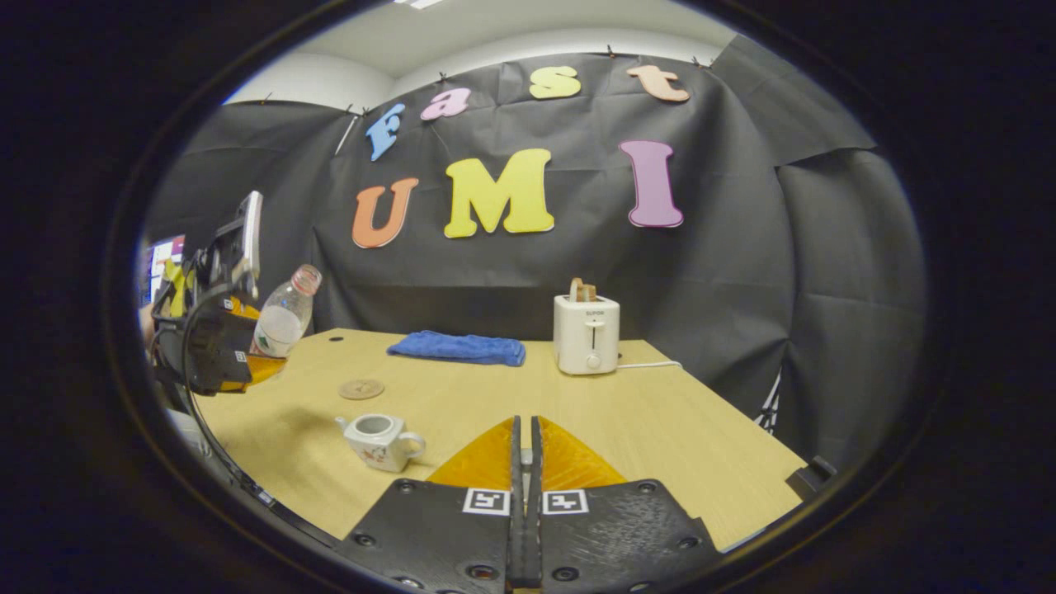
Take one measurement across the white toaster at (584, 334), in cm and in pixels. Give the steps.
True size ≈ 13.5 cm
Edges: (553, 334), (618, 334)
Size in the image = 618 − 553 = 65 px
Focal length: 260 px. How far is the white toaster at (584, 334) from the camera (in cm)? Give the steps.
Depth = focal length × true size / size in the image = 260 × 13.5 / 65 = 54.0 cm
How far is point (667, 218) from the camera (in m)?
0.610
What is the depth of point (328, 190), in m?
0.869
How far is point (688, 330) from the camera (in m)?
0.660
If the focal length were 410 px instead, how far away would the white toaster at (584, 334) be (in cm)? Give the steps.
Depth = focal length × true size / size in the image = 410 × 13.5 / 65 = 85.2 cm
